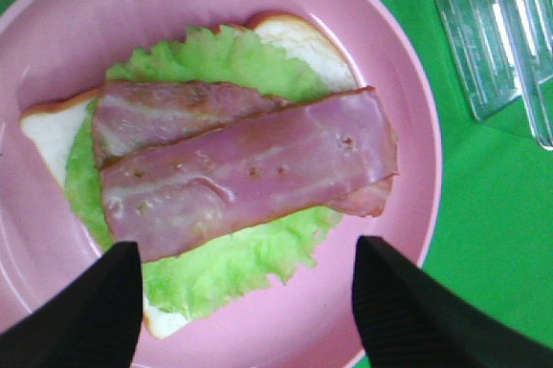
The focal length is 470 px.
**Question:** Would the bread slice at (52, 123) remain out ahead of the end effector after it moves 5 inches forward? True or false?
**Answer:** False

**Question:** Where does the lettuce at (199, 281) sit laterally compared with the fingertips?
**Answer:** Left 0.7 inches

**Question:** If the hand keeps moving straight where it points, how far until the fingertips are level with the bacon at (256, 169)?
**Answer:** 2.9 inches

